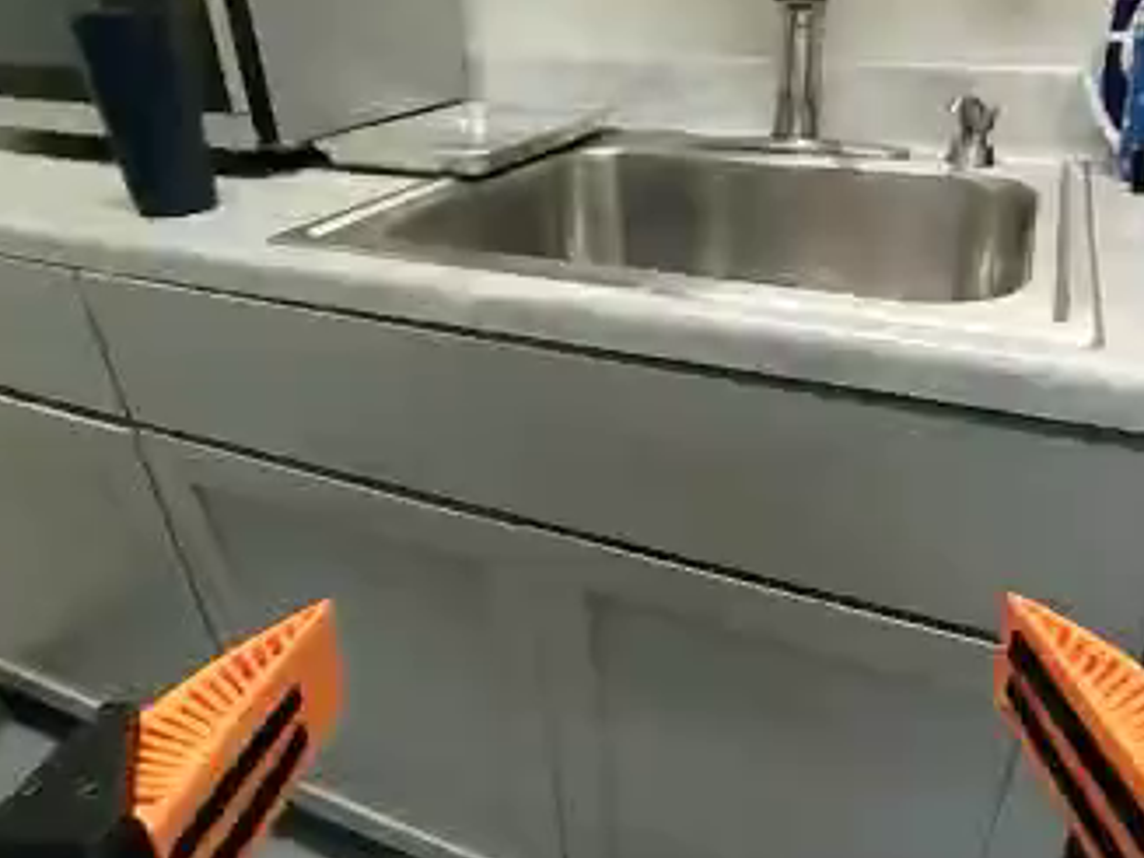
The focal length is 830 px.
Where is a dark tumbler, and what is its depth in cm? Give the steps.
Position in the image: (152, 120)
Endpoints: (107, 126), (189, 95)
Span in pixels = sqrt((189 - 107)^2 + (126 - 95)^2) = 88 px
Actual span ≈ 7.0 cm
Depth = focal length * actual span / span in pixels = 830 * 7.0 / 88 = 66.0 cm
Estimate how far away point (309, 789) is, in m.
0.982
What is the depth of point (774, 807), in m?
0.695
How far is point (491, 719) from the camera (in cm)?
78.5
